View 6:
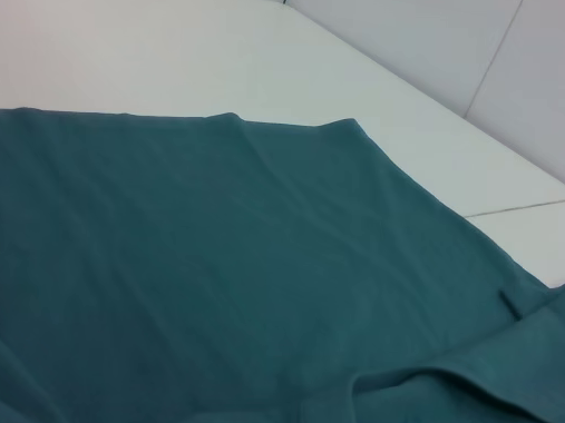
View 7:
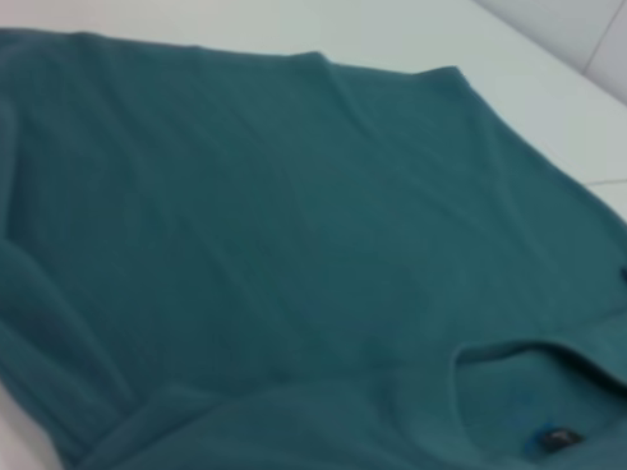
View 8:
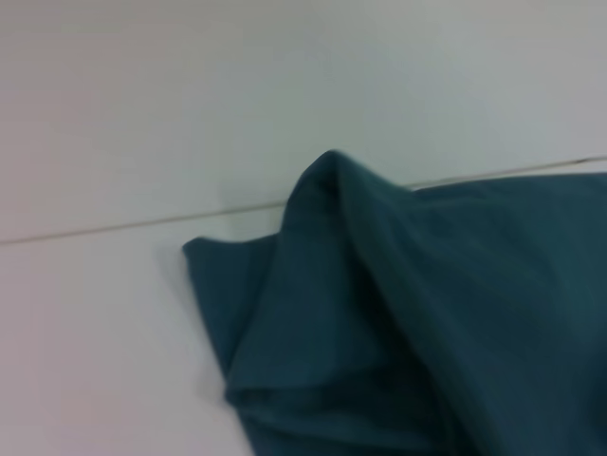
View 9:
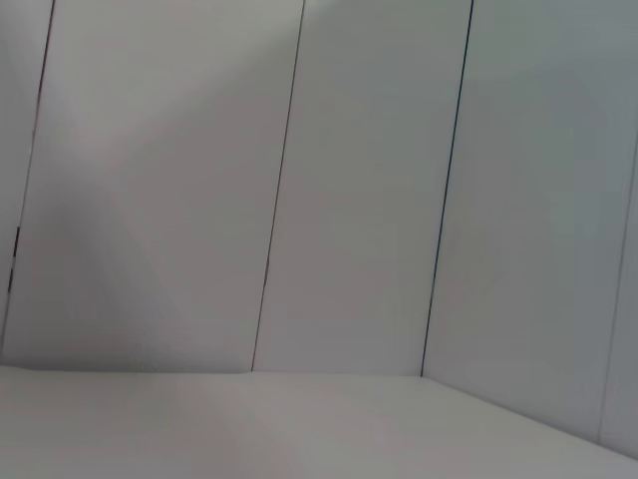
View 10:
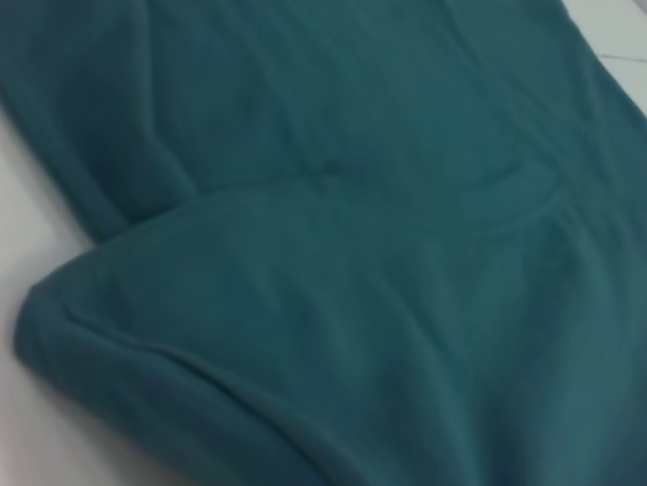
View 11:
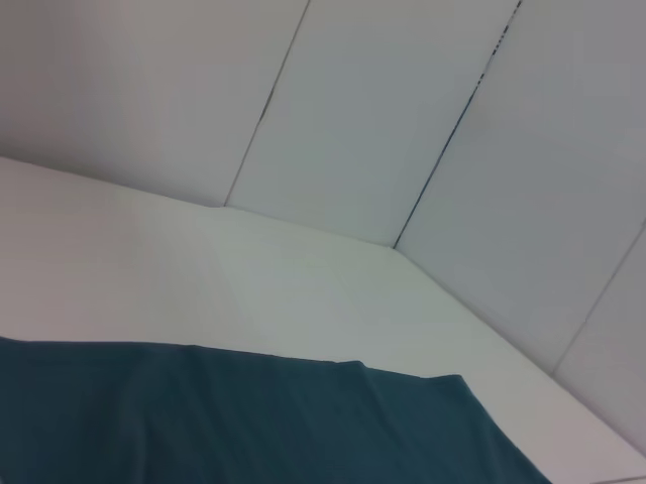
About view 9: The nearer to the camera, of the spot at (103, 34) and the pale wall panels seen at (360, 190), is the spot at (103, 34).
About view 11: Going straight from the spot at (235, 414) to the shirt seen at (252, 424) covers 15 mm.
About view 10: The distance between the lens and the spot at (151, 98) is 348 mm.
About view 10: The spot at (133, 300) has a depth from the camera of 265 mm.
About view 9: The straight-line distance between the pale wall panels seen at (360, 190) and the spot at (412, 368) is 383 mm.
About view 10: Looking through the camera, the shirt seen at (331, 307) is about 306 mm away.
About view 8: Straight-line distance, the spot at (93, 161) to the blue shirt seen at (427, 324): 209 mm.
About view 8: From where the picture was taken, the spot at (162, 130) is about 365 mm away.
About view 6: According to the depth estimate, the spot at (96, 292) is 370 mm from the camera.
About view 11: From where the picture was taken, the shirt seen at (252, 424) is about 488 mm away.
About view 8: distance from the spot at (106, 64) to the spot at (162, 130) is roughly 81 mm
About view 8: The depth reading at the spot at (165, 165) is 343 mm.
